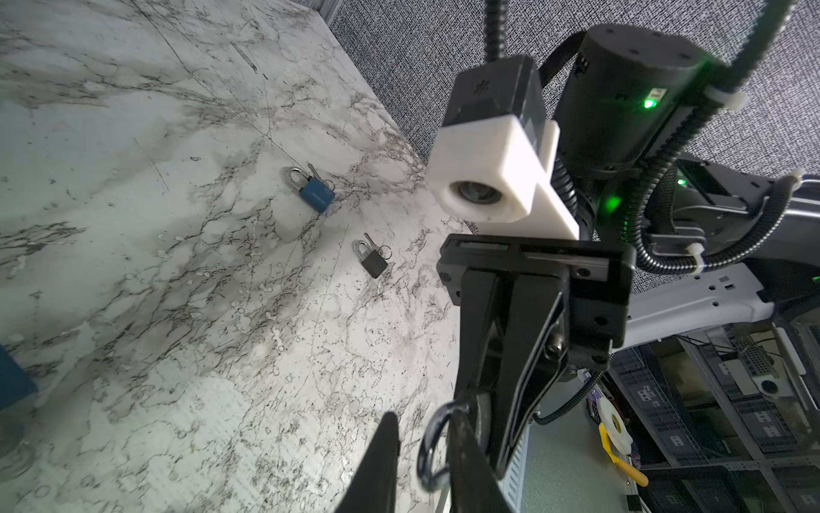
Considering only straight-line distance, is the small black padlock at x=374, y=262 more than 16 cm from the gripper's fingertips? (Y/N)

Y

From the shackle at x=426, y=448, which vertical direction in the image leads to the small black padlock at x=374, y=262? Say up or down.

up

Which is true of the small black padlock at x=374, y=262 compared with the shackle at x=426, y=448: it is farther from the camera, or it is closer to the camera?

farther

